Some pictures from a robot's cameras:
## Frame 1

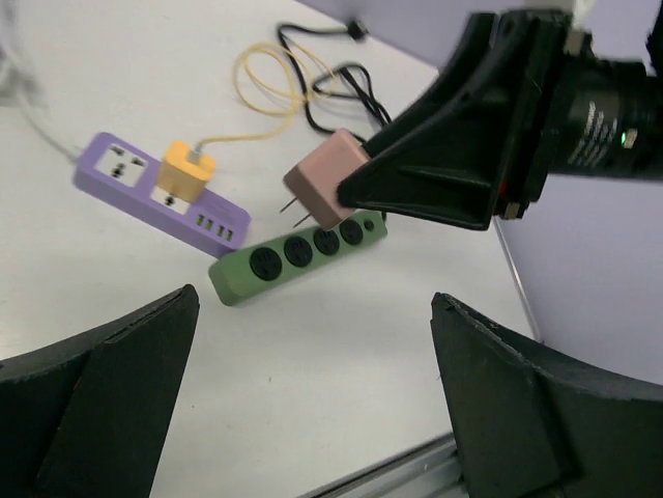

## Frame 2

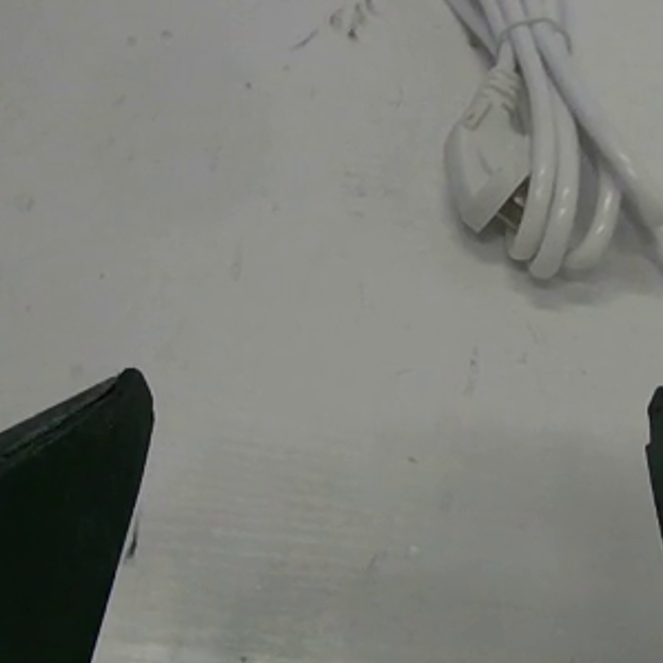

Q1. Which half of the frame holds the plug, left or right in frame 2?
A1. right

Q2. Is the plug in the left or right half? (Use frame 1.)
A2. left

